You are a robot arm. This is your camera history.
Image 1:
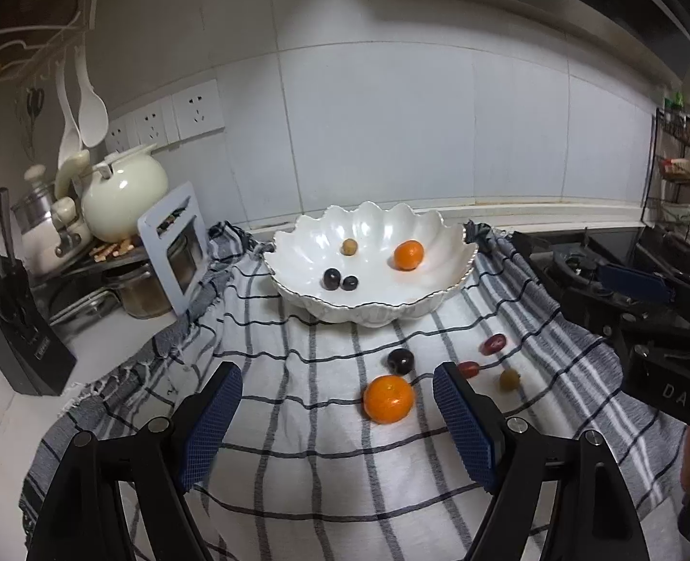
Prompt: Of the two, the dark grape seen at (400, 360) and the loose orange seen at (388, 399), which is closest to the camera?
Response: The loose orange.

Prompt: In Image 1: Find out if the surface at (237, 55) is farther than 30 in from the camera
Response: No.

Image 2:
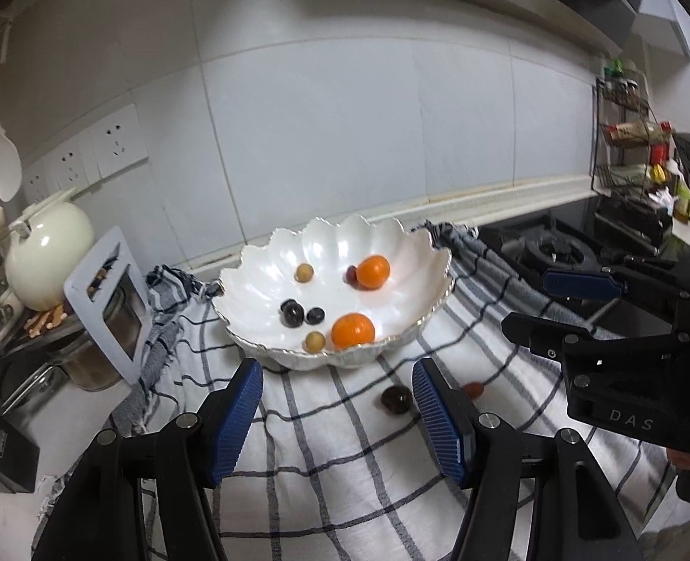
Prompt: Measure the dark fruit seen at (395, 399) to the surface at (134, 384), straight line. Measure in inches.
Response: 12 in.

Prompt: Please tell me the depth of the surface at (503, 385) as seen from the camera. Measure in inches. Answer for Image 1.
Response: 10 in.

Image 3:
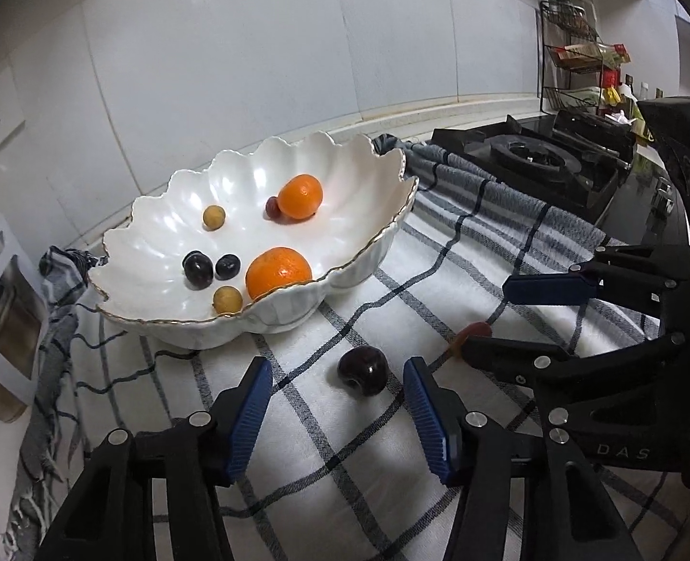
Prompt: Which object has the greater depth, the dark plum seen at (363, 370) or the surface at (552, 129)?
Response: The surface at (552, 129).

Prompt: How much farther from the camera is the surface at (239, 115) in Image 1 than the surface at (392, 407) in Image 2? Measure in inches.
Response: 7 in.

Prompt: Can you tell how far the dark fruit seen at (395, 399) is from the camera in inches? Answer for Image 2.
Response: 10 in.

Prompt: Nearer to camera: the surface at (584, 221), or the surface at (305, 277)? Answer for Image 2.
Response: The surface at (305, 277).

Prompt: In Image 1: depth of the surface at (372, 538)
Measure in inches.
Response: 6 in.

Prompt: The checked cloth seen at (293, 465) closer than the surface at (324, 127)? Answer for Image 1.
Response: Yes.

